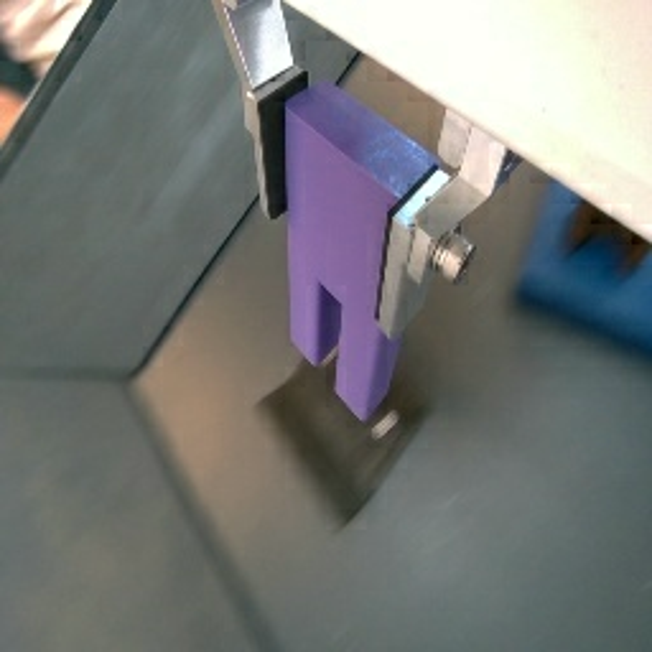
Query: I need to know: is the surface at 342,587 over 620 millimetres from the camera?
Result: No
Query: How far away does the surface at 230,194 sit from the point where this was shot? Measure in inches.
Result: Approximately 18.1 inches
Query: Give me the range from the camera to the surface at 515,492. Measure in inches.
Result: Approximately 13.1 inches
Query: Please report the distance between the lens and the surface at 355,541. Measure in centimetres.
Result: Approximately 36.9 centimetres
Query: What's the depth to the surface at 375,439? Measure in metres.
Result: Approximately 0.372 metres
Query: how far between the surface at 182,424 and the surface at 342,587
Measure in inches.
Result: Approximately 8.7 inches
